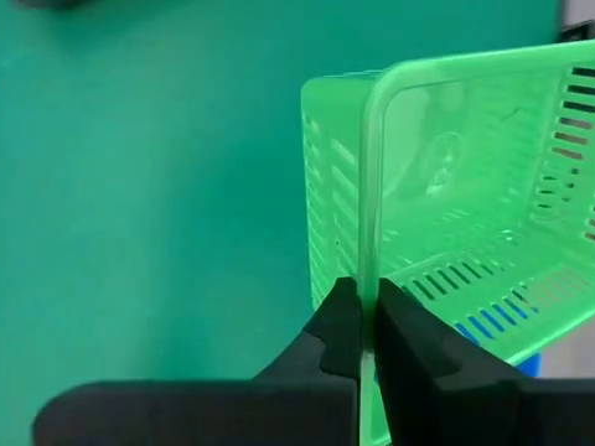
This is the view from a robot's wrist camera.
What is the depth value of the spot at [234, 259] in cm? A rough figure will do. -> Approx. 34 centimetres.
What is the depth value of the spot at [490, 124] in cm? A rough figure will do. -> Approx. 20 centimetres.
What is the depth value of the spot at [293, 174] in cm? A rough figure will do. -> Approx. 34 centimetres.
